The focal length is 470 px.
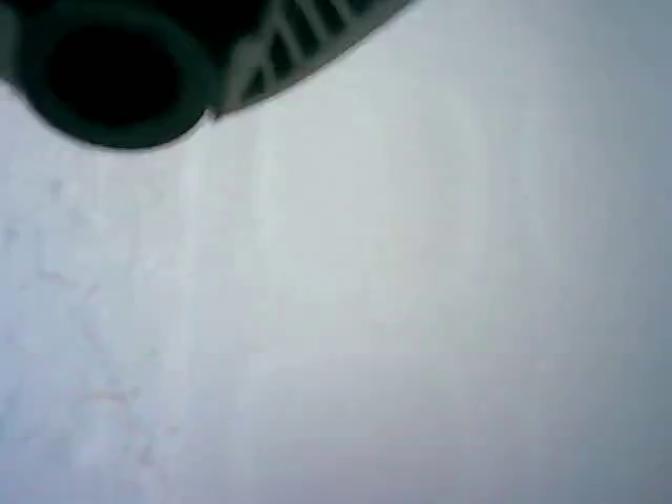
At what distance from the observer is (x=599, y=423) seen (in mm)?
267

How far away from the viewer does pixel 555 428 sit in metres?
0.268

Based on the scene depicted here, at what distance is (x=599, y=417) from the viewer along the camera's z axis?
267 mm

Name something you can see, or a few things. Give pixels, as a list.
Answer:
- black sleeve (110,79)

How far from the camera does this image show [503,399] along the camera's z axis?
0.872ft

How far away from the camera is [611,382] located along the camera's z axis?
26.3cm

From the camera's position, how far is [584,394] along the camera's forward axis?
0.868ft

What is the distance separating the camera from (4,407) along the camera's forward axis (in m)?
0.264
